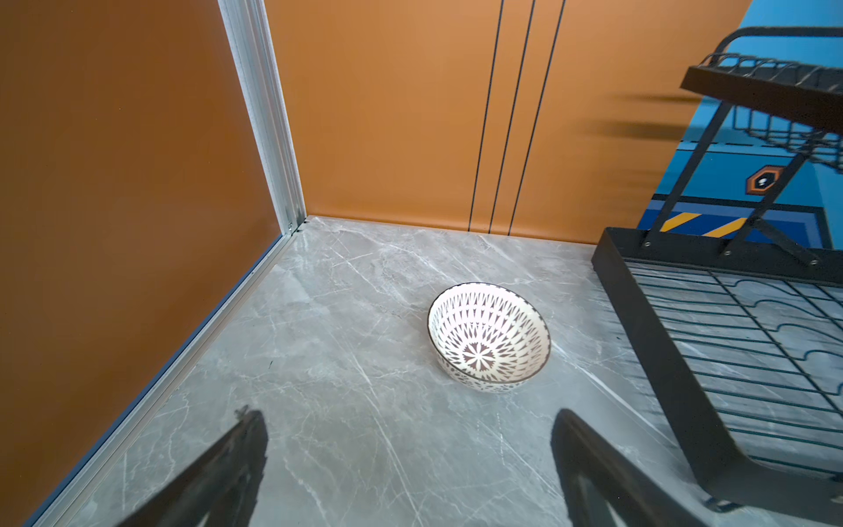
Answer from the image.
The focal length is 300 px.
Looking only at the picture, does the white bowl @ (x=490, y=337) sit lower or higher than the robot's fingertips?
Higher.
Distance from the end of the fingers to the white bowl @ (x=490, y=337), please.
24.9 centimeters.
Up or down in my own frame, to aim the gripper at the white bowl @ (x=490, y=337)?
Down.
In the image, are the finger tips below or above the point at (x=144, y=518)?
Above.
